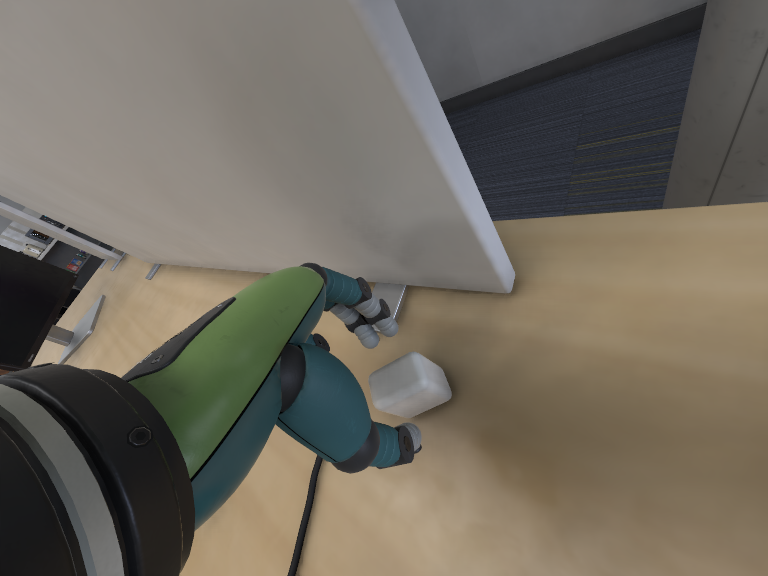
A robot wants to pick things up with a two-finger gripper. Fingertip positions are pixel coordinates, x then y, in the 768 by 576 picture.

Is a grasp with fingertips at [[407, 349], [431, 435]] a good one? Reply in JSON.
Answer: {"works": true}

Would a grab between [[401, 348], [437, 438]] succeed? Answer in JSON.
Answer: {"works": true}

